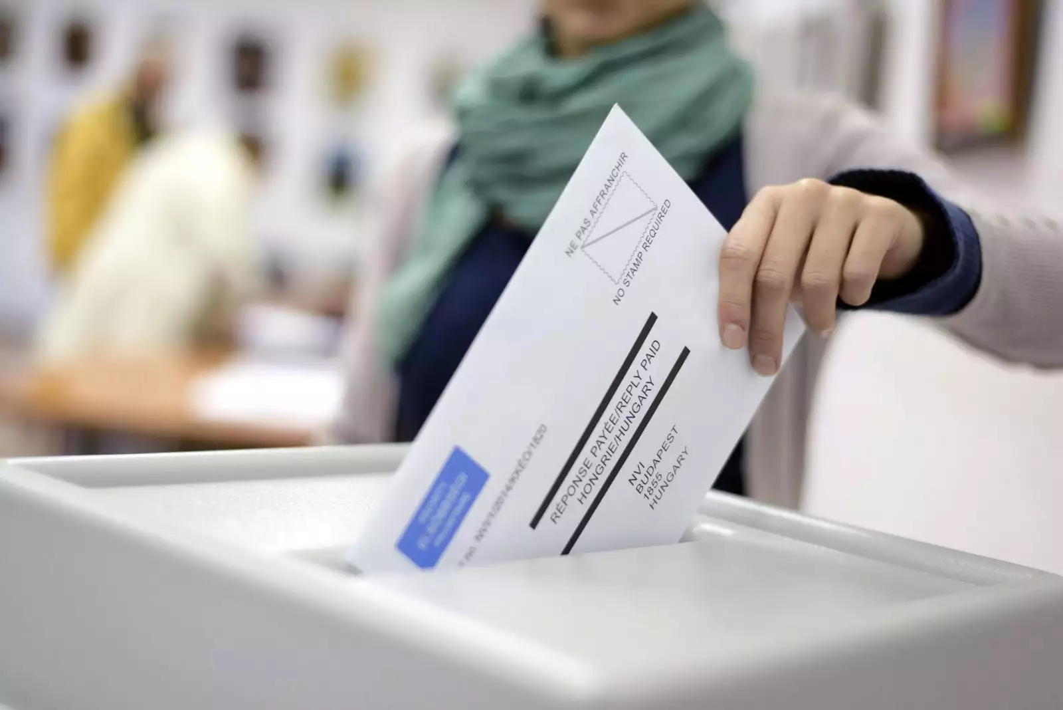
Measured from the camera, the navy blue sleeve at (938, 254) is 1047 millimetres away.
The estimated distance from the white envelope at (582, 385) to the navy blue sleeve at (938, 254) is 274 millimetres.
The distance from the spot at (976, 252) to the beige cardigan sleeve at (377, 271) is 676 millimetres.
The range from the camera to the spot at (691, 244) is 938 millimetres.
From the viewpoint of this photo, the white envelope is 900 millimetres away.
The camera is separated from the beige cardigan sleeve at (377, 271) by 1594 millimetres.
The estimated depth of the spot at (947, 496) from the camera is 1262 millimetres.
